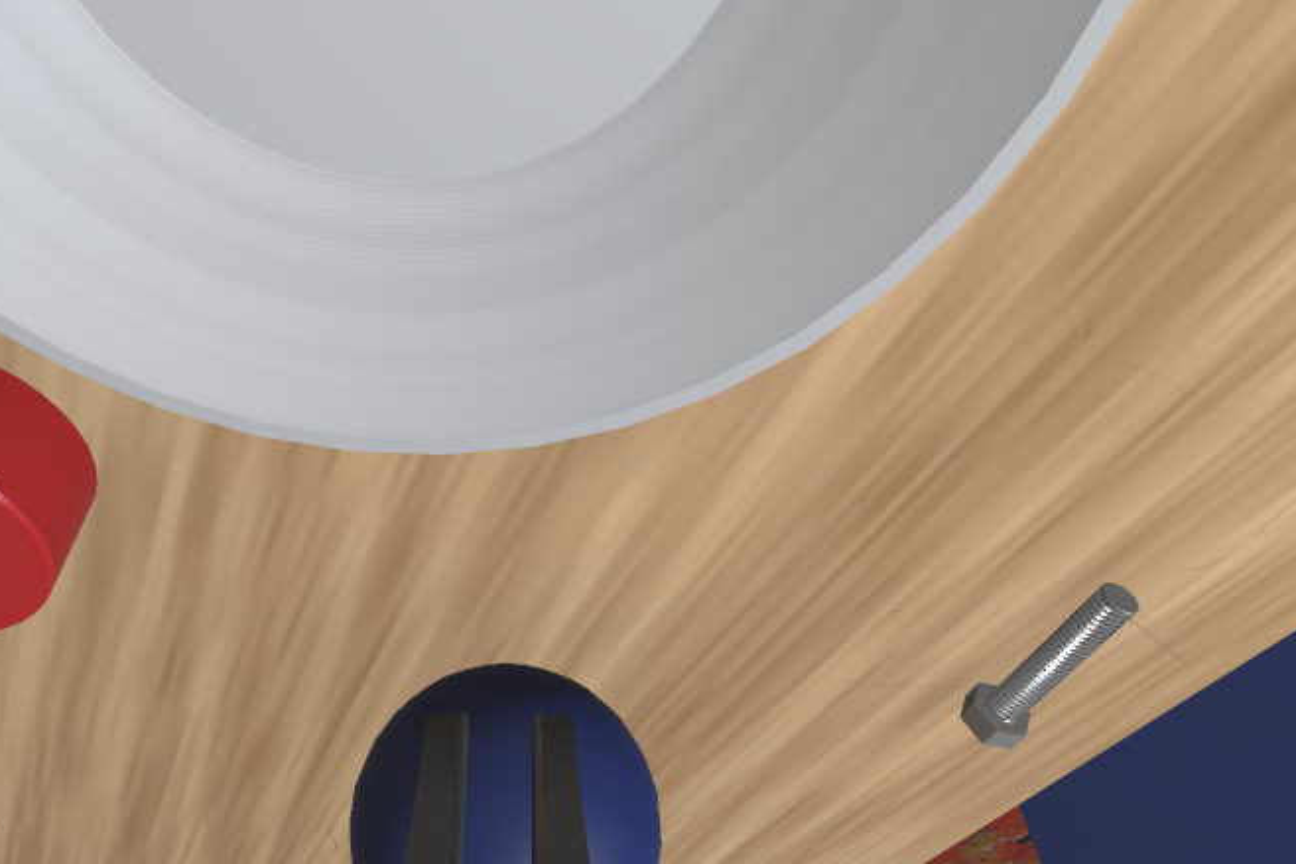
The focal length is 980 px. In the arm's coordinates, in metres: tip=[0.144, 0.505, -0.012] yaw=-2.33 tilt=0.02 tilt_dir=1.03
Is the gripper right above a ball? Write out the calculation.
Ball: at (507, 770)
Going straight down, the gripper lands at: (512, 402)
Offset right in the picture ~ 0.001 m
Offset up in the picture ~ -0.059 m
Picture right, in the arm's axes = (cos(yaw), sin(yaw)) = (cos(-2.33), sin(-2.33)) = (-0.688, -0.725)
Picture up, in the arm's axes = (-sin(yaw), cos(yaw)) = (0.725, -0.688)
Move = offset right * picture right + offset up * picture up = 0.001 * (-0.688, -0.725) + (-0.059) * (0.725, -0.688) = (-0.043, 0.040) m
Goal = tip + move = (0.144, 0.505) + (-0.043, 0.040) = (0.101, 0.545) m
Length of the move = sqrt((-0.043)**2 + 0.040**2) = 0.059 m
Lined up (within 0.02 m)? 0.059 >= 0.02, so no
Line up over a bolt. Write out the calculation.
Bolt: at (1044, 668)
Going straight down, the gripper lands at: (512, 402)
Offset right in the picture ~ 0.116 m
Offset up in the picture ~ -0.065 m
Picture right, in the arm's axes = (cos(yaw), sin(yaw)) = (cos(-2.33), sin(-2.33)) = (-0.688, -0.725)
Picture up, in the arm's axes = (-sin(yaw), cos(yaw)) = (0.725, -0.688)
Move = offset right * picture right + offset up * picture up = 0.116 * (-0.688, -0.725) + (-0.065) * (0.725, -0.688) = (-0.127, -0.039) m
Goal = tip + move = (0.144, 0.505) + (-0.127, -0.039) = (0.017, 0.466) m
Length of the move = sqrt((-0.127)**2 + (-0.039)**2) = 0.133 m
Lined up before the move (within 0.02 m)? 0.133 >= 0.02, so no
